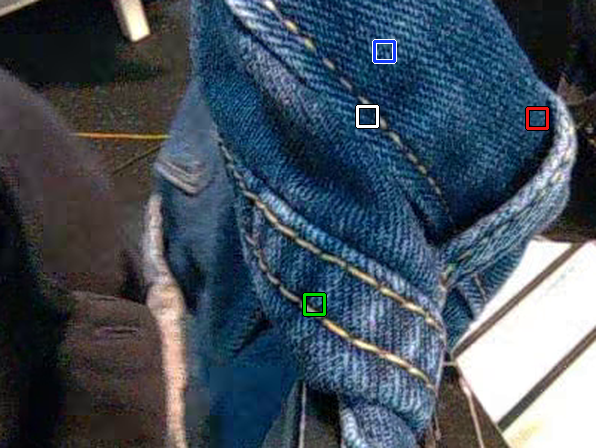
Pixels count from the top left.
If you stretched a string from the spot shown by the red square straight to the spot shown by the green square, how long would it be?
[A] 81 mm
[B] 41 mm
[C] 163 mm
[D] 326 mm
B
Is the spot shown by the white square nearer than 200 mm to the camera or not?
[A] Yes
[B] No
A
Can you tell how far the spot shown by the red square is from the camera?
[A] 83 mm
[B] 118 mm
A
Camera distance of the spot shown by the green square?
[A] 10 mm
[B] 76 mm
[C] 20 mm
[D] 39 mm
B
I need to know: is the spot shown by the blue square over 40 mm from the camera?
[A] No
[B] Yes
B
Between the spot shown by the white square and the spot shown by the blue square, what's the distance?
8 mm
